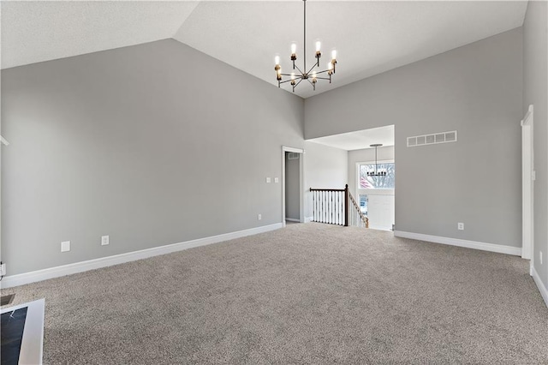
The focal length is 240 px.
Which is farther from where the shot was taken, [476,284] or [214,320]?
[476,284]

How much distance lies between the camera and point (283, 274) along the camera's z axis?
304 cm

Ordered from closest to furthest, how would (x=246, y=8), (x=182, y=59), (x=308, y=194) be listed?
1. (x=246, y=8)
2. (x=182, y=59)
3. (x=308, y=194)

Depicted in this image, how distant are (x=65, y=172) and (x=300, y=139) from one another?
5272 mm

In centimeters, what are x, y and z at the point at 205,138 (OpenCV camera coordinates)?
(-133, -86, 461)

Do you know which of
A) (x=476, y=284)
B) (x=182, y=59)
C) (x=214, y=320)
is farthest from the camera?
(x=182, y=59)

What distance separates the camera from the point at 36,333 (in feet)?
3.22

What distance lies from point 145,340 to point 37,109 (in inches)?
121

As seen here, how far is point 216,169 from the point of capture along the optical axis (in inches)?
188

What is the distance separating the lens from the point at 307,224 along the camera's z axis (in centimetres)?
658

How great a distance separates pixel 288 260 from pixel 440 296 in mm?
1906

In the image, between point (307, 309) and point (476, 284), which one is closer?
point (307, 309)

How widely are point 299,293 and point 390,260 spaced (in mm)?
1795

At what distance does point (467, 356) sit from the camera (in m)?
1.59

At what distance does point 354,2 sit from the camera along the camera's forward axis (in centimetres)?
322

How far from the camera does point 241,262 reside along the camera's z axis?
353 cm

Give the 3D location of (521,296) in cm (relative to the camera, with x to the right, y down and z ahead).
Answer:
(253, 117, 241)

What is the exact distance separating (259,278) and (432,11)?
4.45 meters

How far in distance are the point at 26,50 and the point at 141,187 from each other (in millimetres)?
2003

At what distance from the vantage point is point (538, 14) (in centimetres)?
269

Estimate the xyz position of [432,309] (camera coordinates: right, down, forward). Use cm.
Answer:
(146, 117, 217)

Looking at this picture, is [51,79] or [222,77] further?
[222,77]

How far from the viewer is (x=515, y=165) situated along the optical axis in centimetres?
383
